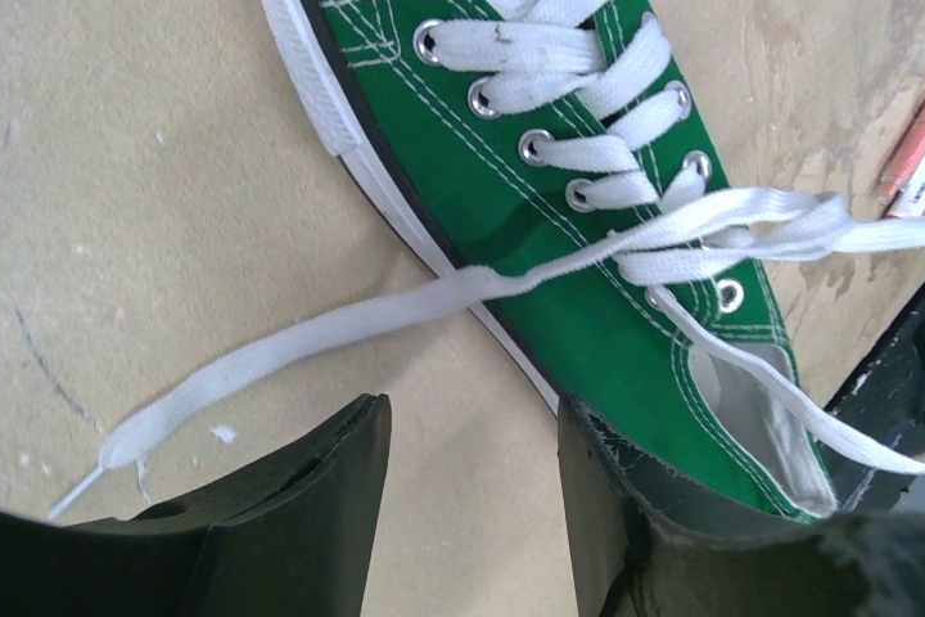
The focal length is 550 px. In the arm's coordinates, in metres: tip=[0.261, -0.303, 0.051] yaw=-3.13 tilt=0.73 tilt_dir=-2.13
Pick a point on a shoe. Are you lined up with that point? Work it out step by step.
Shoe: pixel (502, 112)
Spot straight below the gripper: (424, 364)
Gap right in the image ≈ 0.005 m
Gap up in the image ≈ 0.075 m
Image right, in the arm's axes = (cos(yaw), sin(yaw)) = (cos(-3.13), sin(-3.13)) = (-1.000, -0.012)
Image up, in the arm's axes = (-sin(yaw), cos(yaw)) = (0.012, -1.000)
Move = gap right × image right + gap up × image up = 0.005 × (-1.000, -0.012) + 0.075 × (0.012, -1.000) = (-0.004, -0.075) m
Target = tip + move = (0.261, -0.303) + (-0.004, -0.075) = (0.257, -0.378) m
Length of the move = √((-0.004)² + (-0.075)²) = 0.075 m
Lined up (within 0.02 m)? 0.075 ≥ 0.02, so no
